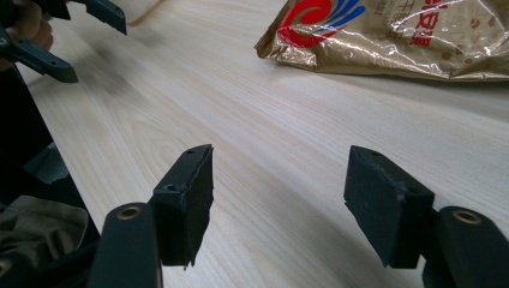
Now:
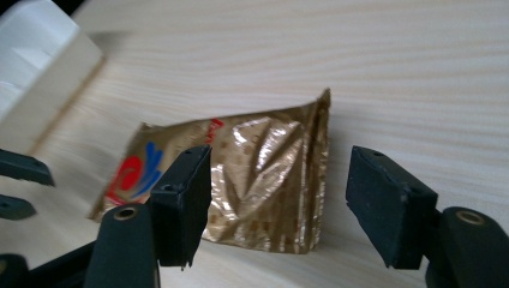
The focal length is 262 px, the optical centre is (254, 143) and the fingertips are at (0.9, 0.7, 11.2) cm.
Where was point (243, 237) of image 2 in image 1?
[499, 72]
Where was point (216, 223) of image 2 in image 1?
[451, 60]
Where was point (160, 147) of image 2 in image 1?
out of view
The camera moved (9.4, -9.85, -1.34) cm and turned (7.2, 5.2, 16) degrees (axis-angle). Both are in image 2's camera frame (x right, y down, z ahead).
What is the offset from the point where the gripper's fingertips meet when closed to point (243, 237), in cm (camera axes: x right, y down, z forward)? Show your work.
Same point in image 1: (499, 72)
Lens distortion: small
Without the rotation = (499, 72) rotated by (-7.2, -5.2, -16) degrees = (429, 55)
Disparity in x = 429 - 243 = 186 px
Pixels from centre = 429 - 254 = 175 px
Depth = (focal length * move right - pixels from centre * move ahead) / disparity = (262 * 9.4 - 175 * (-1.34)) / 186 = (2462.8 - (-234.5)) / 186 = 2697.3 / 186 = 14.5 cm
Right of the camera = (x - centre x) * depth / focal length = (243 - 254) * 14.5 / 262 = -0.6 cm
Down from the camera = (y - centre y) * depth / focal length = (237 - 143) * 14.5 / 262 = 5.2 cm
From the fingertips = (right, down, depth) - fingertips = (-0.6, 5.2, 14.5) - (0.9, 0.7, 11.2) = (-1.5, 4.5, 3.3) cm
Is that point where the fingertips would close? no
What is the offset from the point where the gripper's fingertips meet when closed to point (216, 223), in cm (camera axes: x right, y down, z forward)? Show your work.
Same point in image 1: (451, 60)
Lens distortion: small
Without the rotation = (451, 60) rotated by (-7.2, -5.2, -16) degrees = (387, 56)
Disparity in x = 387 - 216 = 171 px
Pixels from centre = 387 - 254 = 133 px
Depth = (focal length * move right - pixels from centre * move ahead) / disparity = (262 * 9.4 - 133 * (-1.34)) / 171 = (2462.8 - (-178.22)) / 171 = 2641.02 / 171 = 15.4 cm
Right of the camera = (x - centre x) * depth / focal length = (216 - 254) * 15.4 / 262 = -2.2 cm
Down from the camera = (y - centre y) * depth / focal length = (223 - 143) * 15.4 / 262 = 4.7 cm
From the fingertips = (right, down, depth) - fingertips = (-2.2, 4.7, 15.4) - (0.9, 0.7, 11.2) = (-3.1, 4.0, 4.2) cm
Is that point where the fingertips would close? no
